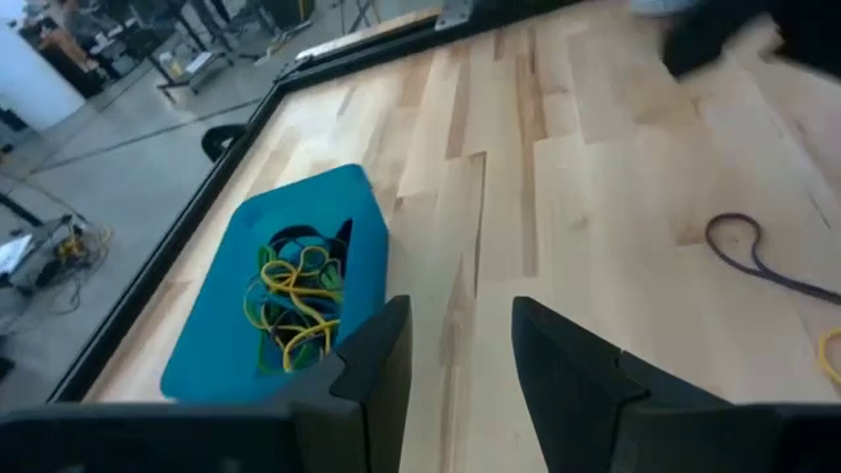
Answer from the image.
To face the blue bin at [212, 375] head-on, the hand should translate 15.7 cm to the left and 13.2 cm down.
Looking down the gripper's axis, the fingertips are behind the blue bin at [212, 375] by 14.6 cm.
